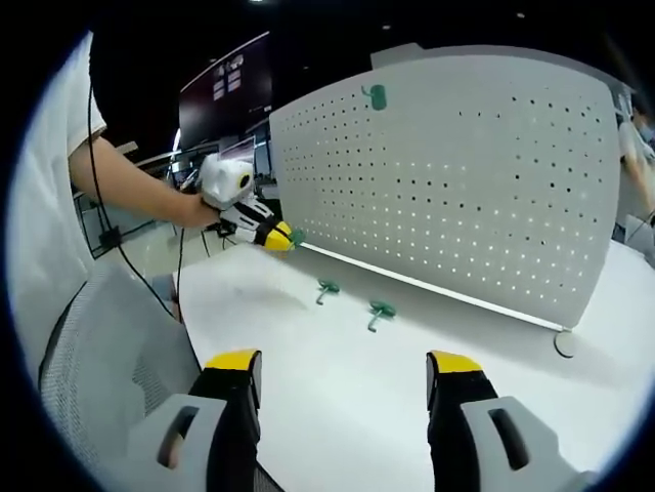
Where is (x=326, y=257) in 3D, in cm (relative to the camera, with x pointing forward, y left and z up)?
(50.4, 3.0, -1.3)

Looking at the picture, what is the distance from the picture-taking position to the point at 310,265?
1.562 feet

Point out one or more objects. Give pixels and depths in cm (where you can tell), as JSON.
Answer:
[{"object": "mounted hook", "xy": [376, 97], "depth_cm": 27.8}, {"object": "dark ring hook", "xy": [564, 343]}, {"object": "mesh chair", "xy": [113, 359]}]

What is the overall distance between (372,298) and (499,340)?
8.48 inches

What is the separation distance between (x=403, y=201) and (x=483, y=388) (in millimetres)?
302

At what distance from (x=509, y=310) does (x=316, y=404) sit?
30.3 cm

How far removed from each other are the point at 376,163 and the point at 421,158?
0.267ft

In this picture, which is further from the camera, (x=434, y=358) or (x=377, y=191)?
(x=377, y=191)

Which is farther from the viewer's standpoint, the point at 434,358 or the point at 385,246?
the point at 385,246

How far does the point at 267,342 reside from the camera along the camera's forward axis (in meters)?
0.27

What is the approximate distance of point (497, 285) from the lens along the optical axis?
259mm

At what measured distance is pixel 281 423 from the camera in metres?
0.16

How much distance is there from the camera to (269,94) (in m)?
0.54

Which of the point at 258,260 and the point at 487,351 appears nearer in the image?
the point at 487,351

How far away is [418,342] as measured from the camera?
25.1 cm

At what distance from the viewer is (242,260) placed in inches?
20.90

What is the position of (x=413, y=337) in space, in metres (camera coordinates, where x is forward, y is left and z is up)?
(0.260, -0.098, -0.113)

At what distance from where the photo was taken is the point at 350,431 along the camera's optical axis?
155 millimetres
